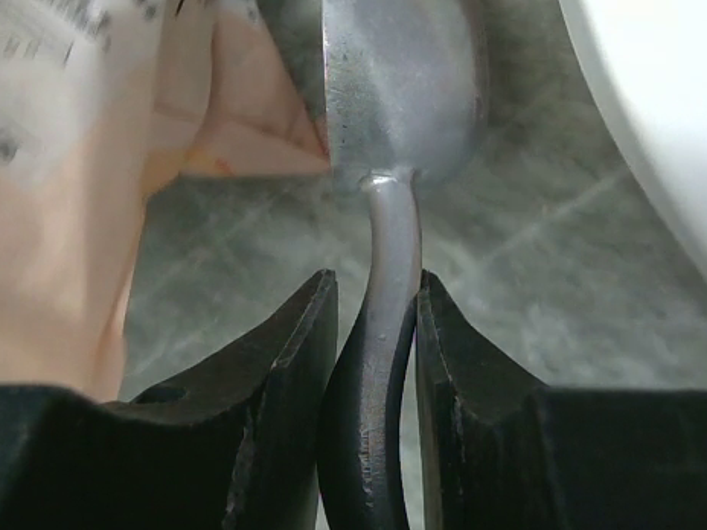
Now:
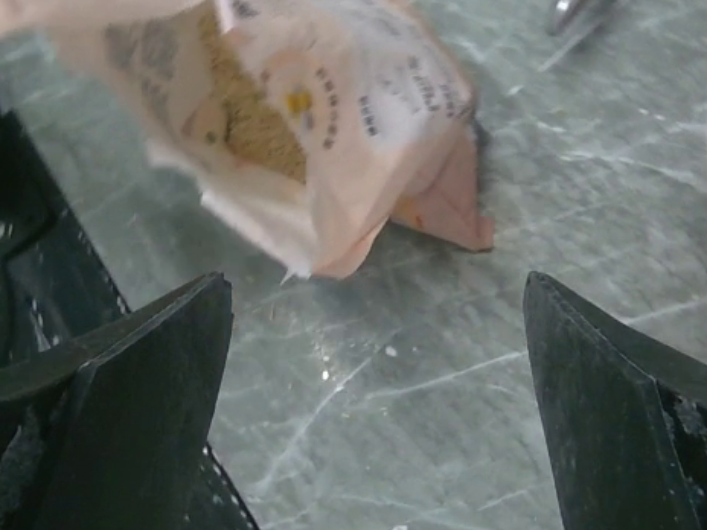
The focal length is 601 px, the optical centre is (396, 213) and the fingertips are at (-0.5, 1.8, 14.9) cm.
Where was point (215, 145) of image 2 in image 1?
out of view
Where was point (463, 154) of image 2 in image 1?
[241, 41]
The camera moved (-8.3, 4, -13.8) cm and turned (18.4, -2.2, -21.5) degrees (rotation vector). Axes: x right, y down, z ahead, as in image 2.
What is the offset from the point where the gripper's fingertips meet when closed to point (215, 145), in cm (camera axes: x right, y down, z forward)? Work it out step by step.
Same point in image 1: out of view, so can't triangulate
Estimated depth ≈ 25.1 cm
Right of the camera = (x − centre x) × depth ÷ focal length = (215 − 396) × 25.1 ÷ 601 = -7.6 cm
Down from the camera = (y − centre y) × depth ÷ focal length = (145 − 213) × 25.1 ÷ 601 = -2.8 cm
Offset = (right, down, depth) − fingertips = (-7.6, -2.8, 25.1) − (-0.5, 1.8, 14.9) = (-7.1, -4.6, 10.2) cm
Between the fingers? no
